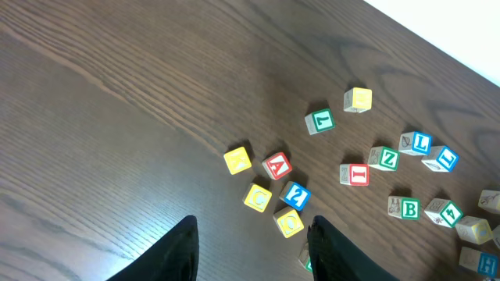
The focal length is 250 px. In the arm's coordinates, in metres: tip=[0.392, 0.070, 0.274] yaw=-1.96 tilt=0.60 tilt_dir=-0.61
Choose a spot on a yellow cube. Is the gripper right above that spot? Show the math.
Yellow cube: pixel (237, 158)
Spot straight below the gripper: (222, 187)
Offset right in the picture ≈ 0.018 m
Offset up in the picture ≈ 0.040 m
Picture right, in the arm's axes = (cos(yaw), sin(yaw)) = (cos(-1.96), sin(-1.96)) = (-0.379, -0.925)
Picture up, in the arm's axes = (-sin(yaw), cos(yaw)) = (0.925, -0.379)
Move = offset right × picture right + offset up × picture up = 0.018 × (-0.379, -0.925) + 0.040 × (0.925, -0.379) = (0.030, -0.032) m
Target = tip + move = (0.392, 0.070) + (0.030, -0.032) = (0.422, 0.038) m
Length of the move = √(0.030² + (-0.032)²) = 0.044 m
Lined up (within 0.02 m)? 0.044 ≥ 0.02, so no
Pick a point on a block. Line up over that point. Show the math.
Block: pixel (440, 161)
Spot straight below the gripper: (222, 187)
Offset right in the picture ≈ 0.330 m
Offset up in the picture ≈ 0.042 m
Picture right, in the arm's axes = (cos(yaw), sin(yaw)) = (cos(-1.96), sin(-1.96)) = (-0.379, -0.925)
Picture up, in the arm's axes = (-sin(yaw), cos(yaw)) = (0.925, -0.379)
Move = offset right × picture right + offset up × picture up = 0.330 × (-0.379, -0.925) + 0.042 × (0.925, -0.379) = (-0.086, -0.321) m
Target = tip + move = (0.392, 0.070) + (-0.086, -0.321) = (0.306, -0.251) m
Length of the move = √((-0.086)² + (-0.321)²) = 0.332 m
Lined up already (within 0.02 m)? 0.332 ≥ 0.02, so no
